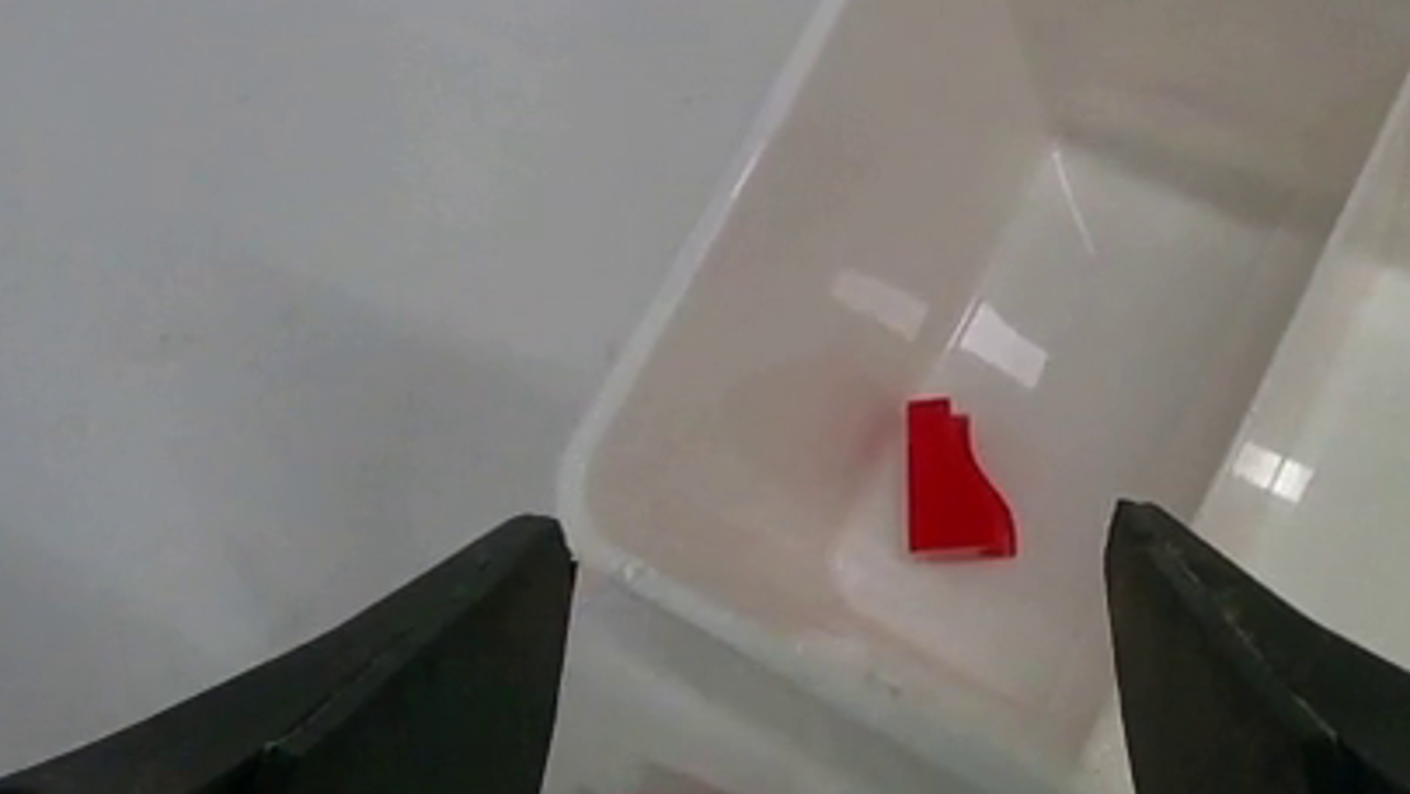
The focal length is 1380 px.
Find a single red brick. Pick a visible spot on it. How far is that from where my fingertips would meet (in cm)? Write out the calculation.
Where the fingertips would meet: at (836, 540), depth ≈ 14.9 cm
Single red brick: at (959, 482), depth ≈ 27.8 cm
Forward = object depth − fingertip depth = 27.8 − 14.9 = 12.9 cm
Right of the fingertips ≈ 2.0 cm
Down from the fingertips ≈ 0.5 cm
Straight-line distance = √(forward² + right² + down²) = √(12.9² + 2.0² + 0.5²) = 13.1 cm
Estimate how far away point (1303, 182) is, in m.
0.284
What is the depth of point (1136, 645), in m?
0.134
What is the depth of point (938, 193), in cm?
27.8
